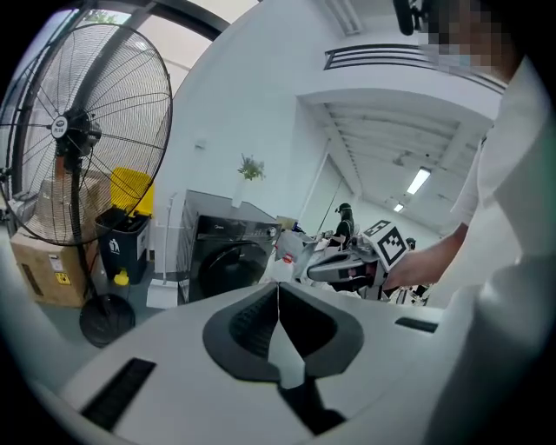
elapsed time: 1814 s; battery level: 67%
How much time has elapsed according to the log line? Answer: The elapsed time is 1814 seconds.
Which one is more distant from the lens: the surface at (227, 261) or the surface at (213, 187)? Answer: the surface at (213, 187)
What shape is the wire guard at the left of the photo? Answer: Round
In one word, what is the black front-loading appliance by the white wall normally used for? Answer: Laundry
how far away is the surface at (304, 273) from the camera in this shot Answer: 2.46 m
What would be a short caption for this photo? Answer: Gripper's view of a bright indoor workspace
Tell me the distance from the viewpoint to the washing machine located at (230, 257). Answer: 0.74 m
